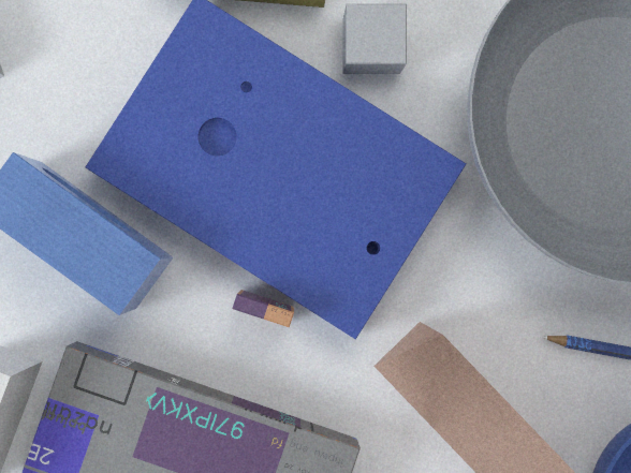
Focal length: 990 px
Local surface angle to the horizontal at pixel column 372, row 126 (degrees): 0
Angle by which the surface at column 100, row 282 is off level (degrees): 0
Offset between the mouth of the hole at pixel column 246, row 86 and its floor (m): 0.004
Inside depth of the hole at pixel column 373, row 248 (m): 0.015
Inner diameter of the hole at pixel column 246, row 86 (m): 0.006
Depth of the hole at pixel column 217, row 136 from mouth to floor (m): 0.007
